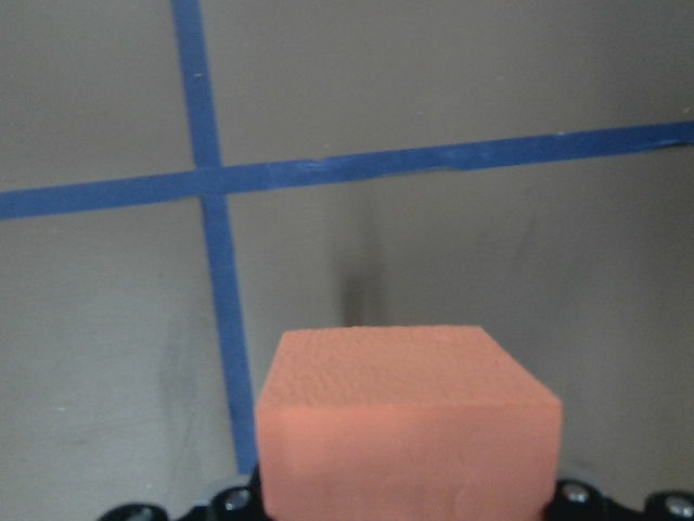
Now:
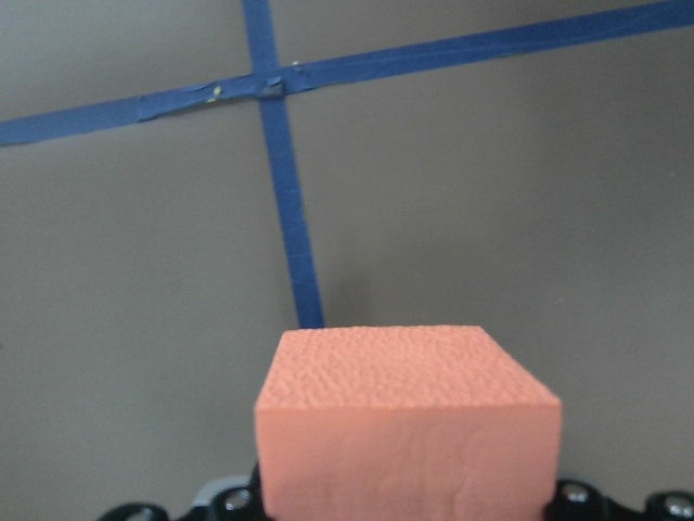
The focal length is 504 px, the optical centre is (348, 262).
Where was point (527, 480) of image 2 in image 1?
moved
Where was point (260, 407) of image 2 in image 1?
moved
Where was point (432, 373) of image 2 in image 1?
moved
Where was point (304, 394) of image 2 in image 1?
moved
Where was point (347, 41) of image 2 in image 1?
out of view
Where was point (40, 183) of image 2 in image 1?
out of view
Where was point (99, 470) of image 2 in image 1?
out of view
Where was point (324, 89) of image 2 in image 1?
out of view
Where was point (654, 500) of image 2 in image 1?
on the gripper
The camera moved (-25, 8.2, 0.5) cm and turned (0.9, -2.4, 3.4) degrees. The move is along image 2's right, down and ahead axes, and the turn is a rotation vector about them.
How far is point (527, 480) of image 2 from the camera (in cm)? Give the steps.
Same point in image 1: it moved, so can't triangulate
Depth by eye ~ 10.1 cm
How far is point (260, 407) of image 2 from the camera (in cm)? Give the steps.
Same point in image 1: it moved, so can't triangulate
Depth by eye ~ 10.3 cm
